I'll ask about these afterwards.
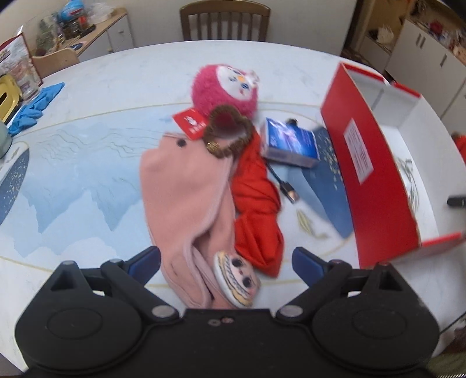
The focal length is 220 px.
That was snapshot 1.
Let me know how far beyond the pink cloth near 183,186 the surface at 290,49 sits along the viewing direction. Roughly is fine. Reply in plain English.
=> 0.24m farther.
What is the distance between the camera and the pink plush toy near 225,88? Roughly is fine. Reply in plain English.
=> About 0.26m.
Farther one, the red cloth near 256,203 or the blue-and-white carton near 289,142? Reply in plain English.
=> The blue-and-white carton, by depth.
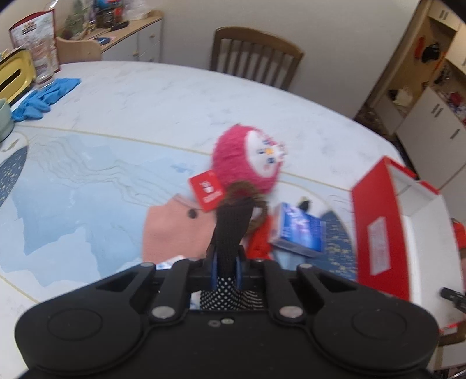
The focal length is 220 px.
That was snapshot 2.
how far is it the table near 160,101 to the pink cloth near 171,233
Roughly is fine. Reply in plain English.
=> approx 0.30m
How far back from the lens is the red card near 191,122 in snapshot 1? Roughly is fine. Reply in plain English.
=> Close to 0.27m.
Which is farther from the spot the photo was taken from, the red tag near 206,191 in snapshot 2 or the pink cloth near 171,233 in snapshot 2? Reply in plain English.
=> The red tag is deeper.
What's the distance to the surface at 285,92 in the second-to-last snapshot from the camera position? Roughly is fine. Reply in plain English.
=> Somewhere near 0.37m.
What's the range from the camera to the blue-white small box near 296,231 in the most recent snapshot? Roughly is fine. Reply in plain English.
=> It's about 0.26m away.
